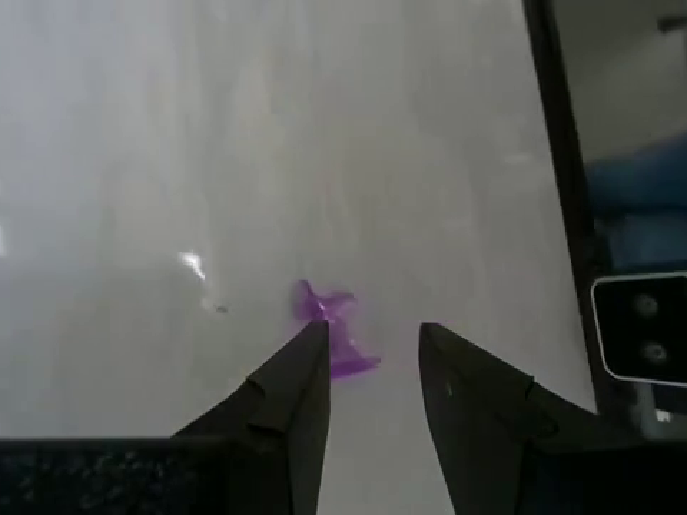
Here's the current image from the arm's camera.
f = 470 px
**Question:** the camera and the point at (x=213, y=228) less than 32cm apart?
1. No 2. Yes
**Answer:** 2.

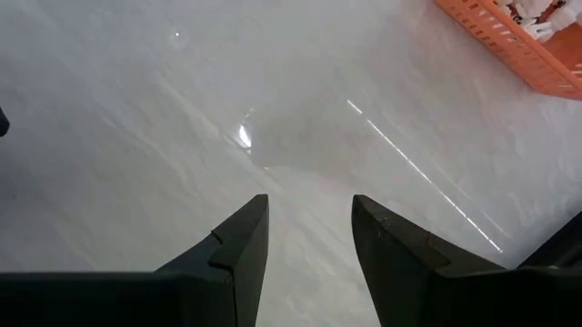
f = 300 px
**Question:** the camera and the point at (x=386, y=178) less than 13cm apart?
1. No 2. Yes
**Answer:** 1.

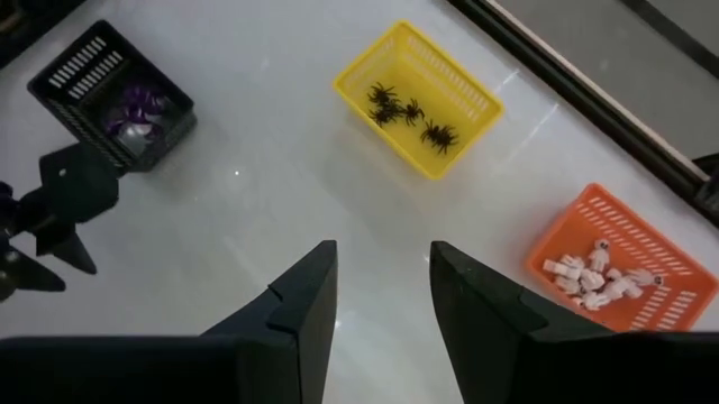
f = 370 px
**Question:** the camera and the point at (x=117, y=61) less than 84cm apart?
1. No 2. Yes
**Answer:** 2.

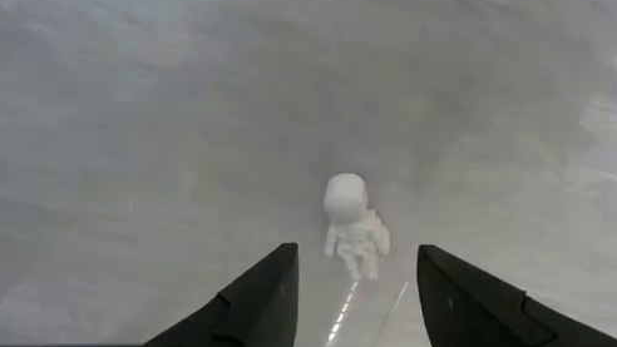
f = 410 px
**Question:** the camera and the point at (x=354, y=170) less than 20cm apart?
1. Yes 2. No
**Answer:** 1.

